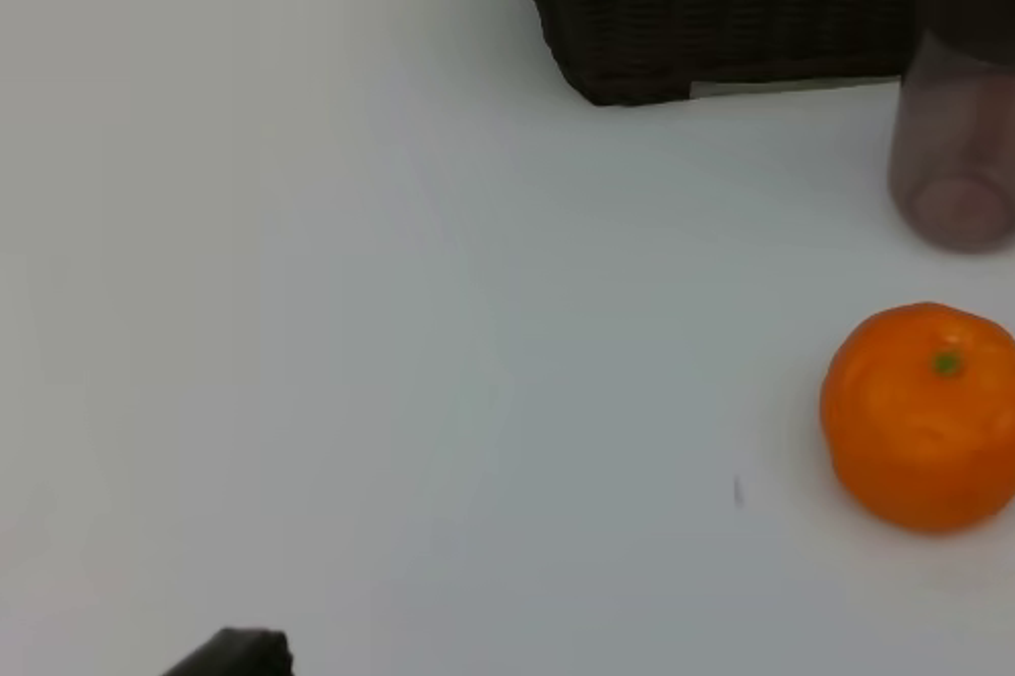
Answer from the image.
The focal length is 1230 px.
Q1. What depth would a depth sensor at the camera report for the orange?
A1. Approximately 0.392 metres.

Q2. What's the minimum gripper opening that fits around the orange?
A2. Approximately 0.074 metres.

